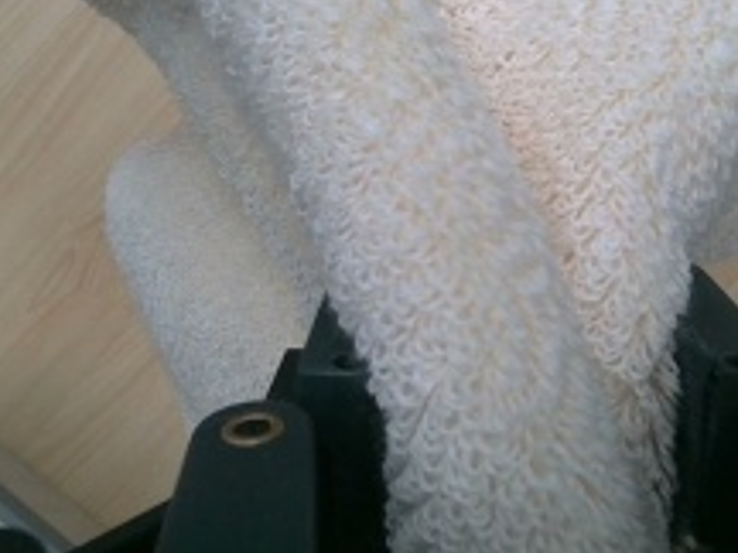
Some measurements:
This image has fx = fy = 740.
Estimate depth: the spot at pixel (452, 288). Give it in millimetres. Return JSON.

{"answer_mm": 77}

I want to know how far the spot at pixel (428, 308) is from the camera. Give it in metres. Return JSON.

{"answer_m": 0.077}

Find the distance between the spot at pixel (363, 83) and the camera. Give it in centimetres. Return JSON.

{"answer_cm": 8.3}

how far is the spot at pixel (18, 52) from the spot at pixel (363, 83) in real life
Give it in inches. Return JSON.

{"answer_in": 16.4}

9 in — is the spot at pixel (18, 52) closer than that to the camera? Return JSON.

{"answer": false}

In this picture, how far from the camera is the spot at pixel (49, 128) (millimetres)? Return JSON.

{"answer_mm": 415}

